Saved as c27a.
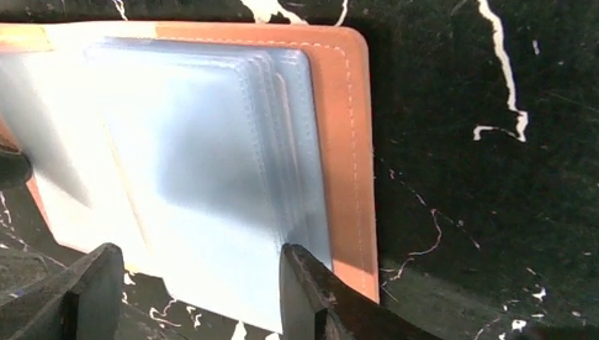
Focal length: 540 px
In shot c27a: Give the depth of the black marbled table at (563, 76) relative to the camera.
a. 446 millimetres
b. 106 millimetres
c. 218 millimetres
b
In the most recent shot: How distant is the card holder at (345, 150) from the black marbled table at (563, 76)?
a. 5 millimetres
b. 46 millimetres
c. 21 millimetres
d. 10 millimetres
b
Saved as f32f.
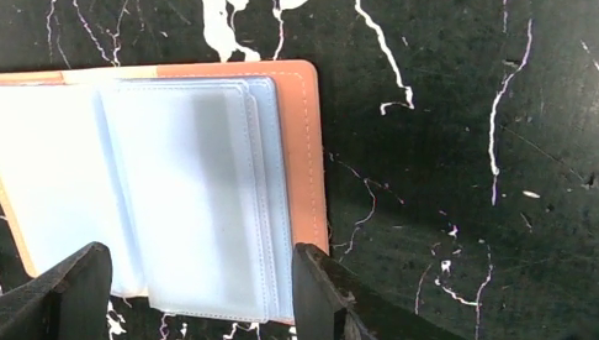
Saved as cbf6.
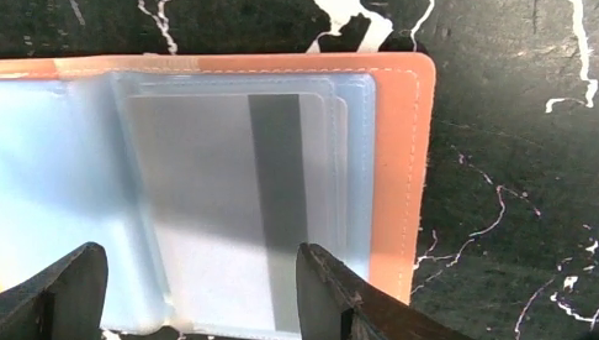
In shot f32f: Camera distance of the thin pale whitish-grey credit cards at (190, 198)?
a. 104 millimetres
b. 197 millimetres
b
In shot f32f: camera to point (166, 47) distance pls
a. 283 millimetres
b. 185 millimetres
b
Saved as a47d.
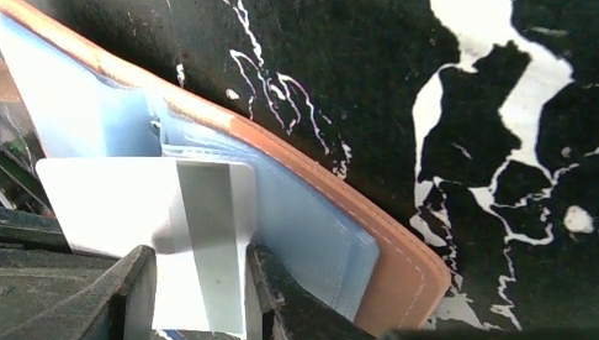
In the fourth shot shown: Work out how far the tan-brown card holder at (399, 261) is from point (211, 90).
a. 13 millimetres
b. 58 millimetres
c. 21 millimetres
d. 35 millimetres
b
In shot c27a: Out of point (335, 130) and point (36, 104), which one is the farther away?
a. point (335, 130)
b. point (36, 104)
b
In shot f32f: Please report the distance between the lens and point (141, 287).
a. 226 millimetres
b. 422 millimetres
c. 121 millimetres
a
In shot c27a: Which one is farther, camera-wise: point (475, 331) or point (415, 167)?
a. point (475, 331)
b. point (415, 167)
a
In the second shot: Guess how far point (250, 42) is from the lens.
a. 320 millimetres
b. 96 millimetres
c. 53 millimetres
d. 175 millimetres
d
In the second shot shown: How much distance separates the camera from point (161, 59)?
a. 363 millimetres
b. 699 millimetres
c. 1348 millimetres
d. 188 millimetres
d
